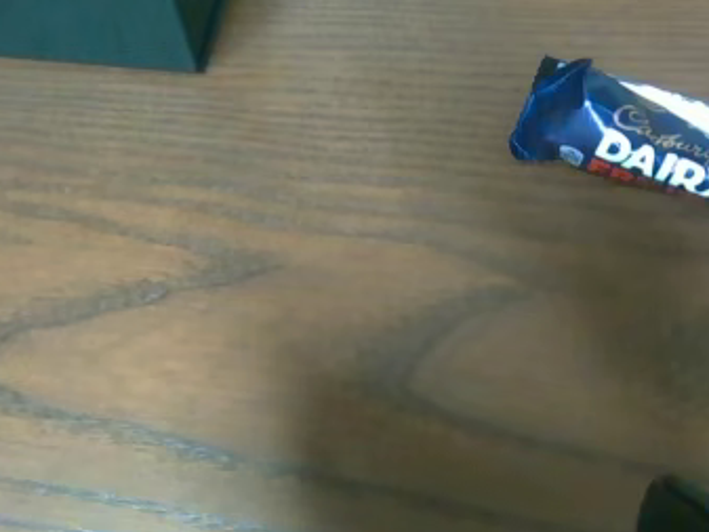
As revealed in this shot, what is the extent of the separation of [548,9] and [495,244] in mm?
102

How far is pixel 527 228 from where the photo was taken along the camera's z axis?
229 millimetres

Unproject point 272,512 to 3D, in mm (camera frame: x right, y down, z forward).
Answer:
(-24, 71, 194)

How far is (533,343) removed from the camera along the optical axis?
0.701ft

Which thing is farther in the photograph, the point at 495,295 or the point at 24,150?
the point at 24,150

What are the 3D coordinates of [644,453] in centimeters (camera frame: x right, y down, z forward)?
(8.2, 5.3, 20.0)

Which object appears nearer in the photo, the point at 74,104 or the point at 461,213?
the point at 461,213

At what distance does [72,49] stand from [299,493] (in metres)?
0.177

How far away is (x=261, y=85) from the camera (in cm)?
25.4

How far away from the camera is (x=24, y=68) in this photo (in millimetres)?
258

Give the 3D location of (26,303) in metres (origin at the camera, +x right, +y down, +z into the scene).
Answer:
(-0.110, 0.013, 0.220)

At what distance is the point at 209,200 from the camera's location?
0.234 metres

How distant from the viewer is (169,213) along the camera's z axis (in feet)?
0.764

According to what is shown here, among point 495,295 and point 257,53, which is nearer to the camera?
point 495,295

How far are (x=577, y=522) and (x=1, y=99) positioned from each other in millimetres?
248

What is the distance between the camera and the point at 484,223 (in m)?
0.230

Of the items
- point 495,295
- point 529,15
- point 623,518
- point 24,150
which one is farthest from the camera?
point 529,15

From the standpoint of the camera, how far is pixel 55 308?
219 millimetres

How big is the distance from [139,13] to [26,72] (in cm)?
6.6

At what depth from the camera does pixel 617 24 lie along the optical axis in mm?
263

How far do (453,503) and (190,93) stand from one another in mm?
170

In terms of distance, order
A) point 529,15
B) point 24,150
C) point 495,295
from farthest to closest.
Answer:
point 529,15
point 24,150
point 495,295

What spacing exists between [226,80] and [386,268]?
0.097 m
